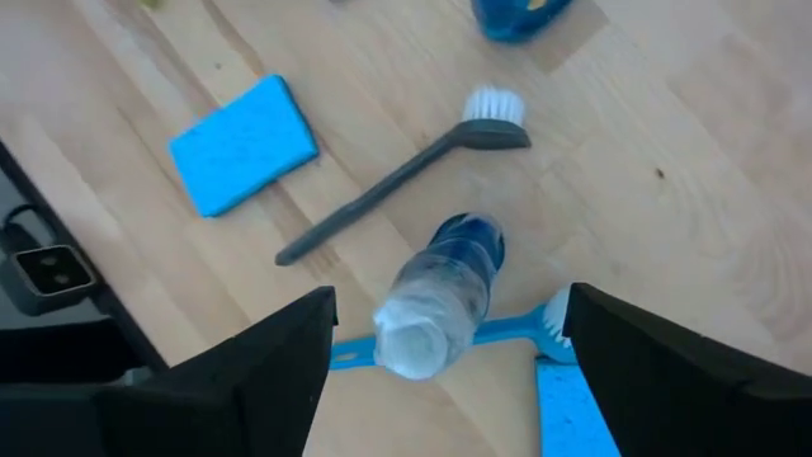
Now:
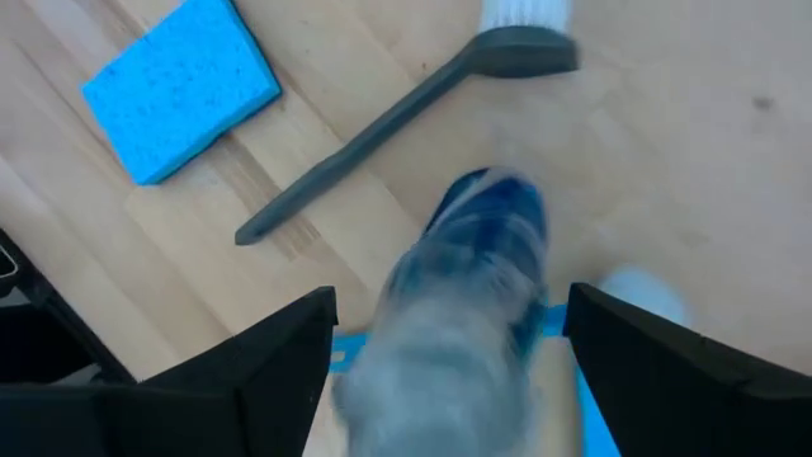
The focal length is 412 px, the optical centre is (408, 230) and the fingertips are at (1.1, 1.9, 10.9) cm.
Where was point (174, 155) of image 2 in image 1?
[232, 195]
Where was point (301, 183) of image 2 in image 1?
[328, 220]
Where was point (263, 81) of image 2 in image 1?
[306, 145]
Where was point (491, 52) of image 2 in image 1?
[470, 134]
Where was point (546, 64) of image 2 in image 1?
[508, 143]
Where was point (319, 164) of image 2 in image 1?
[343, 206]
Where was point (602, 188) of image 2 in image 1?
[550, 231]
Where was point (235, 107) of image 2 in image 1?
[282, 162]
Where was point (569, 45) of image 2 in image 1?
[523, 132]
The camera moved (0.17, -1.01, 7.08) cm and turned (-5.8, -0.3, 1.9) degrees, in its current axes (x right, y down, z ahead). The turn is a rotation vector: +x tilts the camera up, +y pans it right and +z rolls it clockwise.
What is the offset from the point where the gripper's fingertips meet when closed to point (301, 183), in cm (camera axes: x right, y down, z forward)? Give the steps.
In image 1: (328, 220)
Lens distortion: small
With the camera's turn undone = (328, 220) rotated by (5.8, 0.3, -1.9) degrees = (329, 181)
Parallax in x = 329 − 301 = 28 px
Pixels from centre = 329 − 408 = -79 px
Depth = (focal length × move right − pixels from centre × move ahead) / parallax = (412 × 0.17 − (-79) × 7.08) / 28 = (70.04 − (-559.32)) / 28 = 629.36 / 28 = 22.5 cm
Right of the camera = (x − centre x) × depth / focal length = (301 − 408) × 22.5 / 412 = -5.8 cm
Down from the camera = (y − centre y) × depth / focal length = (183 − 230) × 22.5 / 412 = -2.6 cm
From the fingertips = (right, down, depth) − fingertips = (-5.8, -2.6, 22.5) − (1.1, 1.9, 10.9) = (-6.9, -4.5, 11.6) cm
Between the fingers? no
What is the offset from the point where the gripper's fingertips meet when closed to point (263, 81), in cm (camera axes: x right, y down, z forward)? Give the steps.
In image 1: (306, 145)
Lens distortion: small
With the camera's turn undone = (306, 145) rotated by (5.8, 0.3, -1.9) degrees = (302, 104)
Parallax in x = 302 − 263 = 39 px
Pixels from centre = 302 − 408 = -106 px
Depth = (focal length × move right − pixels from centre × move ahead) / parallax = (412 × 0.17 − (-106) × 7.08) / 39 = (70.04 − (-750.48)) / 39 = 820.52 / 39 = 21.0 cm
Right of the camera = (x − centre x) × depth / focal length = (263 − 408) × 21.0 / 412 = -7.4 cm
Down from the camera = (y − centre y) × depth / focal length = (81 − 230) × 21.0 / 412 = -7.6 cm
From the fingertips = (right, down, depth) − fingertips = (-7.4, -7.6, 21.0) − (1.1, 1.9, 10.9) = (-8.5, -9.5, 10.1) cm
Between the fingers? no
